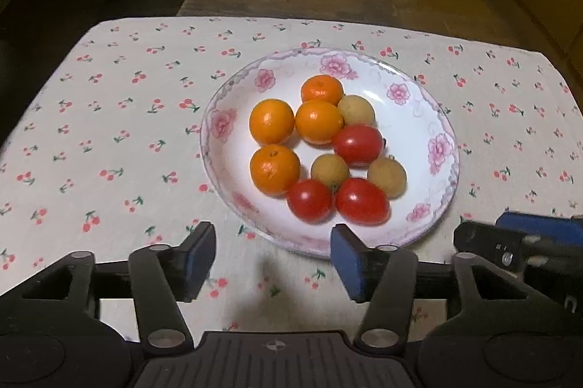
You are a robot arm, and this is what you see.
Is the dark red cherry tomato near column 358, row 143 narrow enough for the robot's fingers, which open to 8 cm? Answer in JSON.
Answer:
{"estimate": true}
Direction in the image for moving the dark red cherry tomato near column 358, row 143 to the round tomato near column 361, row 202? Answer up or down. Answer in JSON.
Answer:
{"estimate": "down"}
what move in the camera's directions, left/right, up/down and forward/back, gets the dark red cherry tomato near column 358, row 143 to where the white floral plate near column 415, row 126 is? Report lengths in centimetres. Count right and down and forward as positive. Answer in JSON.
Answer:
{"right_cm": 6, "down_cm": -1, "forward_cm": 3}
